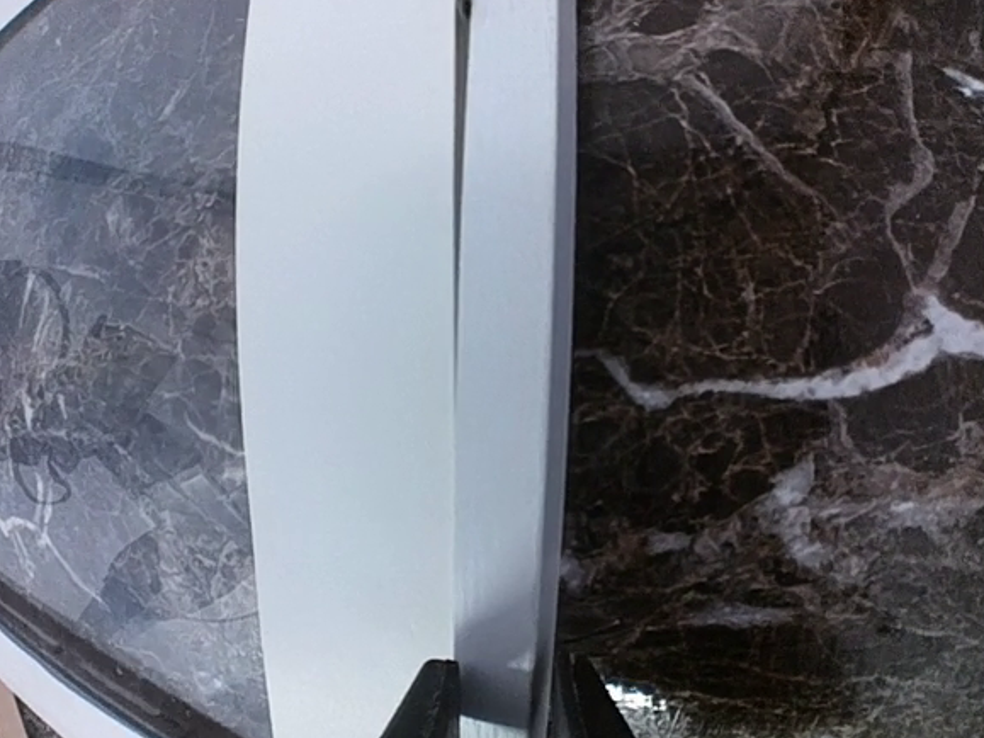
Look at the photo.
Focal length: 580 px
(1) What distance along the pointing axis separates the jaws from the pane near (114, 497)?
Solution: ~5.6 cm
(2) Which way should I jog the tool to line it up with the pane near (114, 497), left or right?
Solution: left
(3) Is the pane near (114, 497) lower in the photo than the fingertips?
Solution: no
